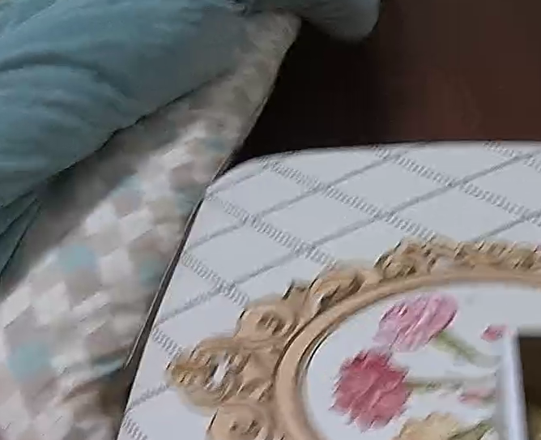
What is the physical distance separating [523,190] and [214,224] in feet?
0.808

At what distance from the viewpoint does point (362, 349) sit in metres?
0.286

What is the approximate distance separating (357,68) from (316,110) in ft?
0.840

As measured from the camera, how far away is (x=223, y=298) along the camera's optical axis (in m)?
0.350

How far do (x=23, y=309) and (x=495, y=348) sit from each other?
1.115 feet

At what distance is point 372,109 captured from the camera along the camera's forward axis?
4.251 feet

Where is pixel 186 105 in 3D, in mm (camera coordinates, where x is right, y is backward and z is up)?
(-97, -557, 133)

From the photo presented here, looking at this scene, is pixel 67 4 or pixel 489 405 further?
pixel 67 4

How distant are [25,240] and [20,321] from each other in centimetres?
9.2

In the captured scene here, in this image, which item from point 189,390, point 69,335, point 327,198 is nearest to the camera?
point 189,390

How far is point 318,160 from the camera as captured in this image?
433 mm

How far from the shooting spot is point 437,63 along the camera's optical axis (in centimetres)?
141.0

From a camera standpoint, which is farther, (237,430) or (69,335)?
(69,335)

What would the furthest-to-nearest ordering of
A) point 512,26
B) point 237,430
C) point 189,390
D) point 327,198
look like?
point 512,26 > point 327,198 > point 189,390 > point 237,430

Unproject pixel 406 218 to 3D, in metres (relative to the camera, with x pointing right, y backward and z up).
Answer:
(0.098, -0.353, 0.003)

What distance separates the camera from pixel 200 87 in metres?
0.587

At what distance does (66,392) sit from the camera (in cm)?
32.4

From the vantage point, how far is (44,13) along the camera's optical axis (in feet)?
1.516

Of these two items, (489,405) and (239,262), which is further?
(239,262)

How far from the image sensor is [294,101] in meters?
1.433

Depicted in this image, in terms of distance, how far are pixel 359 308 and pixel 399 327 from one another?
1.21 inches

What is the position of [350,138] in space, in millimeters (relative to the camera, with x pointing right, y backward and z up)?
(191, -1225, 206)

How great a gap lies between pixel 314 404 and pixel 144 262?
0.203 metres
